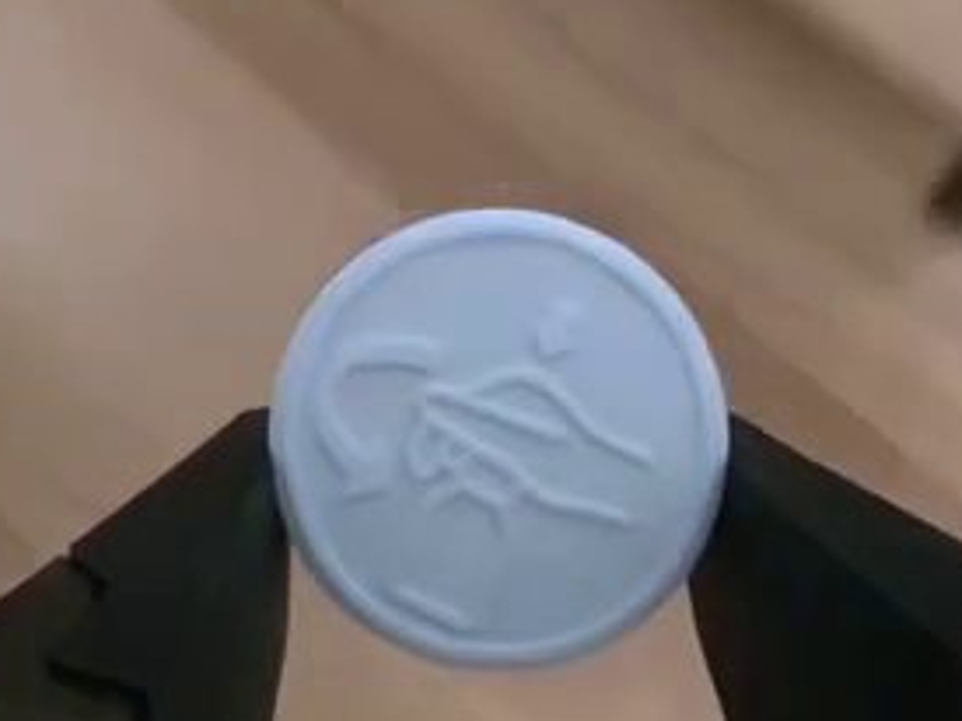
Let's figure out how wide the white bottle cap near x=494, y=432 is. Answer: 3.8cm
